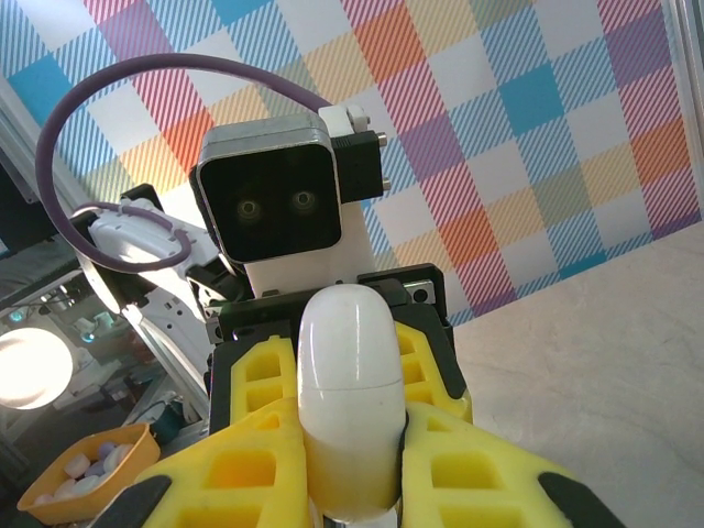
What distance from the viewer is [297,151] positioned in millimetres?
127

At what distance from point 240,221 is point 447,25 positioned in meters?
0.66

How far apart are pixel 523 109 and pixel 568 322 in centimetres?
34.9

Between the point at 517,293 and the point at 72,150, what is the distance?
32.50 inches

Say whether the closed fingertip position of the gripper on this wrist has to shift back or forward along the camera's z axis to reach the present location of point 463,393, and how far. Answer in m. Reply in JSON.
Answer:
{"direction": "forward", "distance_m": 0.025}

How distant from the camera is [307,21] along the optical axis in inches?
25.77

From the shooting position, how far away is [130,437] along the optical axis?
838mm

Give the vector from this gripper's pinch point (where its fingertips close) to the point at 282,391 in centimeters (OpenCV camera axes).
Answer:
(-2.0, 0.1, 3.2)

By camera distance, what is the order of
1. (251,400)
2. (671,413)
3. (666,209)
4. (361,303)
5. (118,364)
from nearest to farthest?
(361,303) < (251,400) < (671,413) < (666,209) < (118,364)

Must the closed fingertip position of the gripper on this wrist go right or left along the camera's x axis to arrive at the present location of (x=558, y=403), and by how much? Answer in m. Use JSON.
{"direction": "right", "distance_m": 0.256}

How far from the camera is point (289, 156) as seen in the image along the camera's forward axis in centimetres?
12.8

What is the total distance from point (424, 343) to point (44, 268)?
1.02 m

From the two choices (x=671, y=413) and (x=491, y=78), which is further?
(x=491, y=78)

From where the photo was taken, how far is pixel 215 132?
135 millimetres

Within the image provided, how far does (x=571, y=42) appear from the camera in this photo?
66.9 cm

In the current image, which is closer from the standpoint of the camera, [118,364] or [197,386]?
[197,386]

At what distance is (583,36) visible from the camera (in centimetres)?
66.7

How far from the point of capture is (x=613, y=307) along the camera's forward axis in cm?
62.6

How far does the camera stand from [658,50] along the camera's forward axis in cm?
67.5

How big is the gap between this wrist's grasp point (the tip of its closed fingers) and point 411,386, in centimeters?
3.3

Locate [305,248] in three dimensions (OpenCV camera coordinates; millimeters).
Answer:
(-14, -6, 150)

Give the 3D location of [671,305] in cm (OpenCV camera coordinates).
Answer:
(43.8, 5.4, 57.7)

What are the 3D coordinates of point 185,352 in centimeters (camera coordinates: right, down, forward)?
(-17.5, 9.4, 46.6)

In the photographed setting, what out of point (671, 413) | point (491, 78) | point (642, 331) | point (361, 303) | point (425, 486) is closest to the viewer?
point (425, 486)

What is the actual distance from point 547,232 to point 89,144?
2.638ft

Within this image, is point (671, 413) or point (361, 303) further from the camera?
point (671, 413)

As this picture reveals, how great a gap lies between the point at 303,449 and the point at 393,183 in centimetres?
69.7
